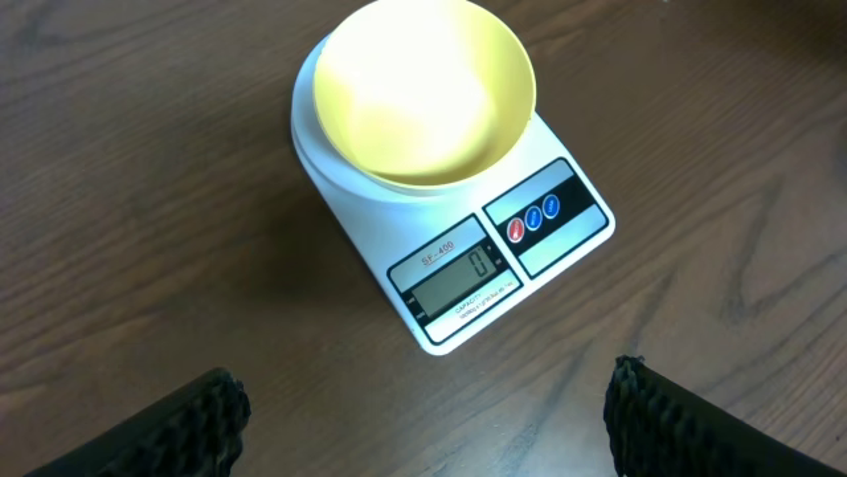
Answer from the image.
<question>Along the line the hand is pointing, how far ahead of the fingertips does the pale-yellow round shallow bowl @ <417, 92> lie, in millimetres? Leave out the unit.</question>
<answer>218</answer>
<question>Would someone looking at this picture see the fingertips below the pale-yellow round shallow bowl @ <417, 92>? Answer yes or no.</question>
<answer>Yes</answer>
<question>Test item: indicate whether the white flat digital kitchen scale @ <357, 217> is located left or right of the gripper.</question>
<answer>left</answer>
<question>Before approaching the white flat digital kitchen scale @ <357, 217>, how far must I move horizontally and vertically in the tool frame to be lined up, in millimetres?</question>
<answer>43 to the left; 35 down</answer>
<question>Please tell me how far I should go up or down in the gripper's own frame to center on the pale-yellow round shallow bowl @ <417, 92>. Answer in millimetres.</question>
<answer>35 up</answer>
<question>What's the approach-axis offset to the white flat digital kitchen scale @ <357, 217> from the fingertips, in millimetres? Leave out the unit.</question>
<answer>177</answer>
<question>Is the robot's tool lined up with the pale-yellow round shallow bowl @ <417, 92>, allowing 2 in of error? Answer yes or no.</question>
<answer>Yes</answer>
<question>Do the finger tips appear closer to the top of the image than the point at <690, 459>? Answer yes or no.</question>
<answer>Yes</answer>
